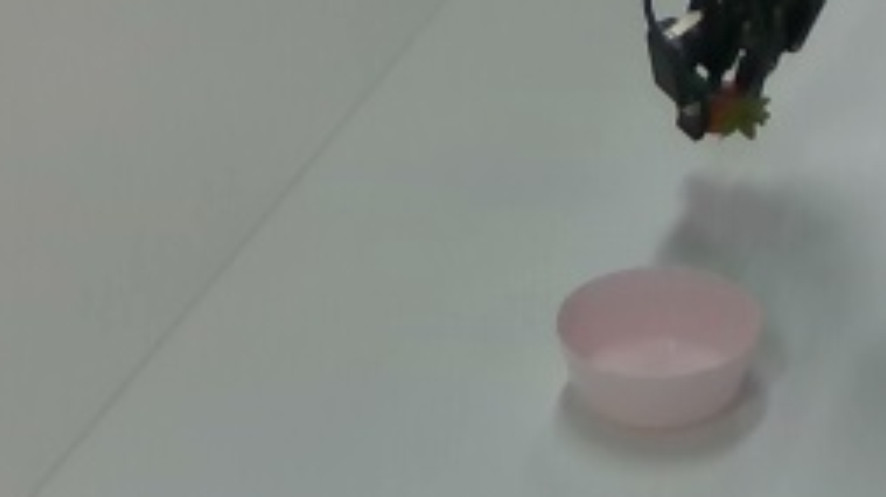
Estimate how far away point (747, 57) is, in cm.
138.8
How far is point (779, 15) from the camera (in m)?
1.32
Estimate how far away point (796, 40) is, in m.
1.37
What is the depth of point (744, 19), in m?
1.31
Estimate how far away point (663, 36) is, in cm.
130.1
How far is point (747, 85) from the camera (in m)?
1.40
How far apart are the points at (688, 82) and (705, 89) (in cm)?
2.3
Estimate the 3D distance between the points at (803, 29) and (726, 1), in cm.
9.6
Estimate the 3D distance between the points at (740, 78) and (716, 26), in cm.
10.3
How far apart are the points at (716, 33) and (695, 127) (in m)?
0.09
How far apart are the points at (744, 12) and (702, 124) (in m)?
0.09
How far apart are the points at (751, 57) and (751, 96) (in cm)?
2.8
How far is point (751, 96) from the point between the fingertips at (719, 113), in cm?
2.3
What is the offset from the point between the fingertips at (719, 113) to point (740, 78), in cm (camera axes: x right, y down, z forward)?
1.4, -2.3, -0.1
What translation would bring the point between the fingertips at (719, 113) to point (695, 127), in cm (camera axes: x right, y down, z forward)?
-1.9, 1.2, -2.1
